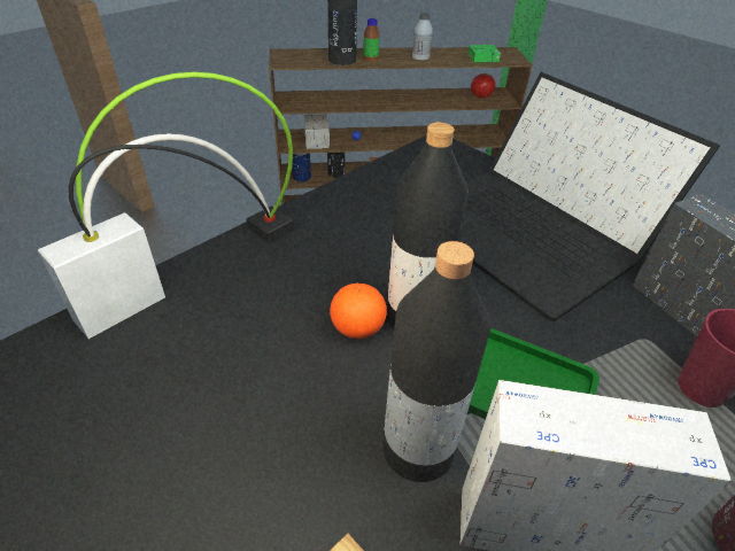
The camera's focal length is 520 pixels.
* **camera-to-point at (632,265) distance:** 0.895 m
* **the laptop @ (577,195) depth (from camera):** 0.974 m
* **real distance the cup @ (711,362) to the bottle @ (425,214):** 0.403 m
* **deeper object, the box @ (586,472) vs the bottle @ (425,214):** the bottle
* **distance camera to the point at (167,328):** 0.769 m
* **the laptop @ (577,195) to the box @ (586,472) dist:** 0.664 m
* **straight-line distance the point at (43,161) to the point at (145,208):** 0.717 m
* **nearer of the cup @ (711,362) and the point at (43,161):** the cup @ (711,362)
